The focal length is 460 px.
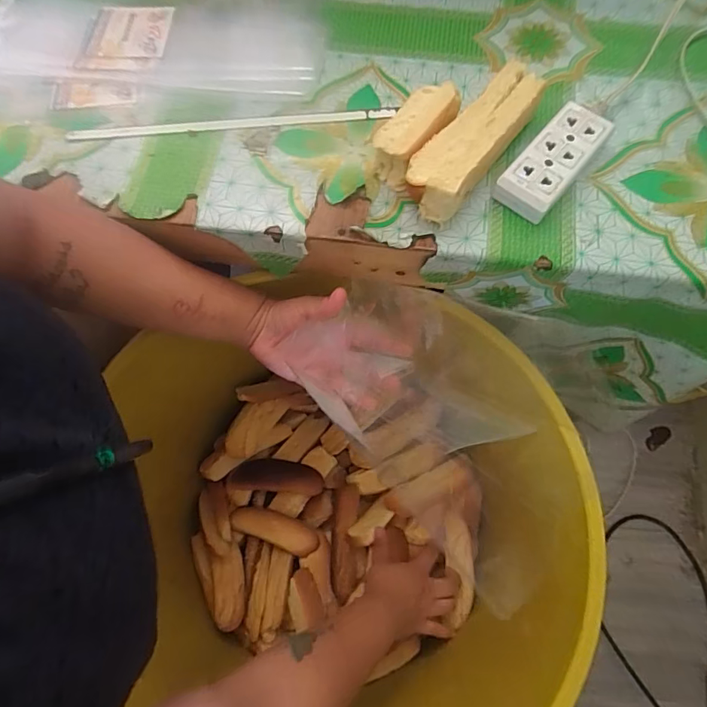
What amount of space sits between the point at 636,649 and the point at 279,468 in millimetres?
708

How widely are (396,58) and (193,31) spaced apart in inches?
7.63

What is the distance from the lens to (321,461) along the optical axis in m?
0.626

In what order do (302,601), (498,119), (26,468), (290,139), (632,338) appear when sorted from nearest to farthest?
(26,468) < (498,119) < (290,139) < (632,338) < (302,601)

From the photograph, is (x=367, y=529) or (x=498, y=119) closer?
(x=498, y=119)

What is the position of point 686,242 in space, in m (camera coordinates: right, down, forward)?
(0.253, -0.084, 0.352)

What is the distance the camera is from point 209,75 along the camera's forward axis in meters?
0.419

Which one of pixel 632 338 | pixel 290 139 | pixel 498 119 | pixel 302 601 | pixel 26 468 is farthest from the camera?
pixel 302 601

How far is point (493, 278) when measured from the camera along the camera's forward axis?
382mm

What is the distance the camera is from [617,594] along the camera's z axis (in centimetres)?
82.9

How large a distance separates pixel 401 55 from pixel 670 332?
35.1 cm

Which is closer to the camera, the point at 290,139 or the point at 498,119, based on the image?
the point at 498,119

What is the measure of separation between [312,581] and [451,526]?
7.41 inches

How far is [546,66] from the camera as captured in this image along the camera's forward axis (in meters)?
0.414

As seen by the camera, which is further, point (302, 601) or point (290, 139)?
point (302, 601)

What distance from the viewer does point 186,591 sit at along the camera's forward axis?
1.811ft

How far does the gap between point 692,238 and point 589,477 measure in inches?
7.88

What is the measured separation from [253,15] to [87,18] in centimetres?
15.8

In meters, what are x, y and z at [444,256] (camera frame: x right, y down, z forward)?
(0.070, -0.075, 0.357)

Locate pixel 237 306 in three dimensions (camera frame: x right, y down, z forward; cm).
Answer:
(-10.2, -4.1, 40.7)

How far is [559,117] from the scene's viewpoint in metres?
0.366

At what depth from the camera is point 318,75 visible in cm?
41.5

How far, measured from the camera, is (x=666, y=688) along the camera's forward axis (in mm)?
783
